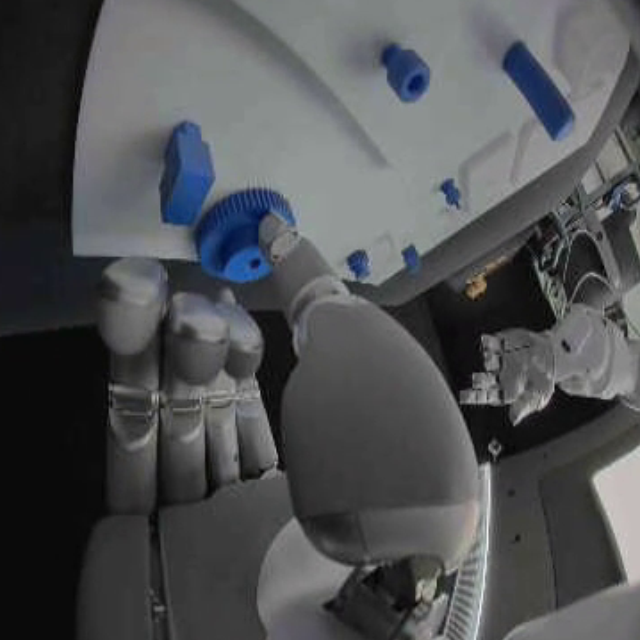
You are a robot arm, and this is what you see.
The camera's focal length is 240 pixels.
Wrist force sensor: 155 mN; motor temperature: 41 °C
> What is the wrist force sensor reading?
155 mN
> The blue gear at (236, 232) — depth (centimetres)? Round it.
Close to 12 centimeters.
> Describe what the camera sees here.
A grey robot hand reaches toward a pale table, with its thumb touching a round blue part that has a ridged edge. Several other blue pieces of different shapes are spread over the table. Another robot hand is visible on the right, with dark surroundings behind it.
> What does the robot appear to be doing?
Grasping or handling a blue part
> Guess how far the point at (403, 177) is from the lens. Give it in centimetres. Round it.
Looks like 16 centimeters.
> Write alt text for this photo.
A robot hand touches a toothed blue wheel on a pale table scattered with other blue parts.
